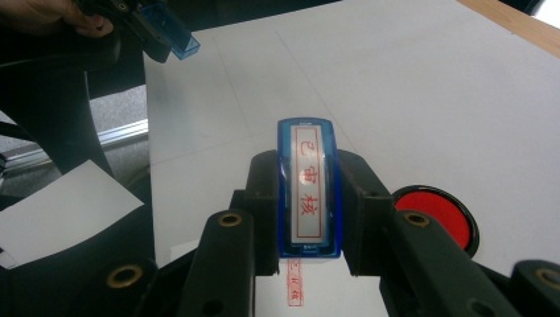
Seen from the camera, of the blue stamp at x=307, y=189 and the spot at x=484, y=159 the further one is the spot at x=484, y=159.
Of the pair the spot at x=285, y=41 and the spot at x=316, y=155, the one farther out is the spot at x=285, y=41.
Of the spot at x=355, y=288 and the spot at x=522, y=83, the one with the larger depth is the spot at x=522, y=83.
